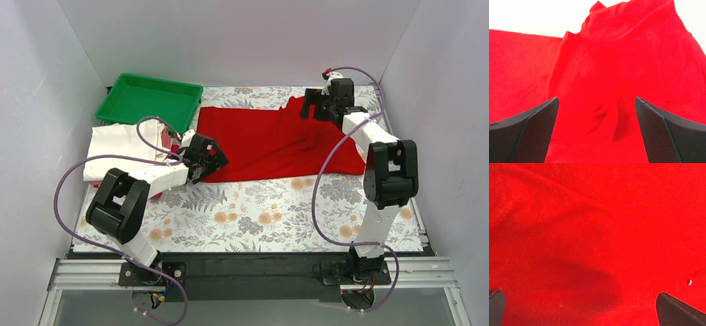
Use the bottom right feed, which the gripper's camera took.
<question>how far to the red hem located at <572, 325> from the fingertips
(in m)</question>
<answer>0.036 m from the fingertips.</answer>
